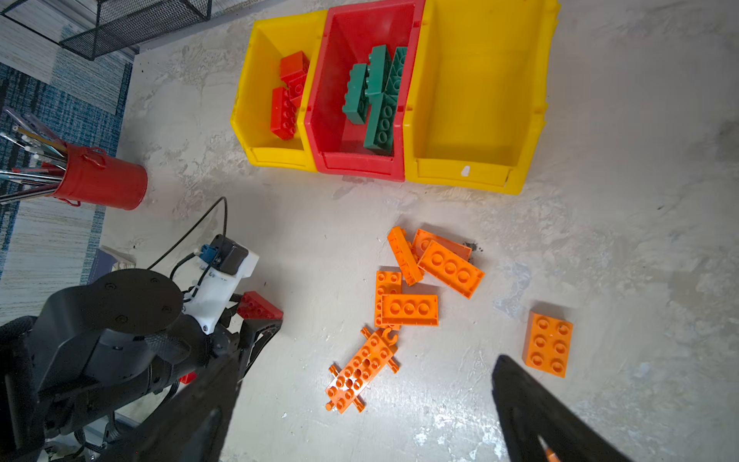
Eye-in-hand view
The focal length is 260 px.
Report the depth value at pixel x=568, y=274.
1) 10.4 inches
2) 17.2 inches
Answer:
1
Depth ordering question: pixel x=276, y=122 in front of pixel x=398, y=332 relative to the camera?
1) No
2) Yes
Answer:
1
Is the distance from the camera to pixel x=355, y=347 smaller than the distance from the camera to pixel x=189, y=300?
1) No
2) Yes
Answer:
1
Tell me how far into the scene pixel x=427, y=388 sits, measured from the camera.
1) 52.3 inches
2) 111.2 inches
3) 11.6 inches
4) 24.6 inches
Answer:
3
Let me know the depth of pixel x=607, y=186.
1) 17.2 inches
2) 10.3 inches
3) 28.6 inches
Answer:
2
